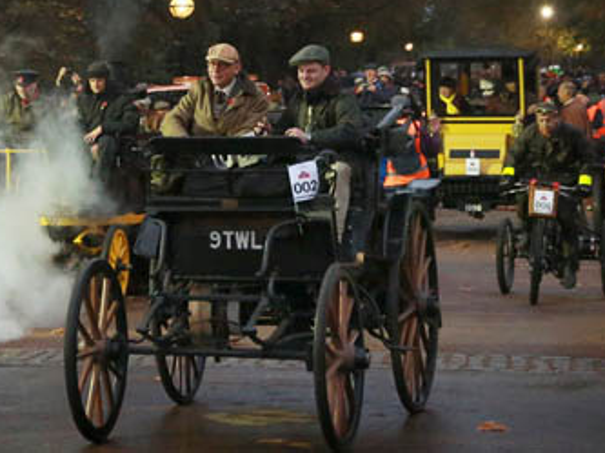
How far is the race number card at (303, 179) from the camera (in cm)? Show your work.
Opposite edges: (300, 162), (308, 201)
Real span ≈ 19.7 cm
Apparent span = √((308 - 300)² + (201 - 162)²) = 40 px
Focal length ≈ 1790 px
Distance = focal length × real span / apparent span = 1790 × 19.7 / 40 = 881.6 cm
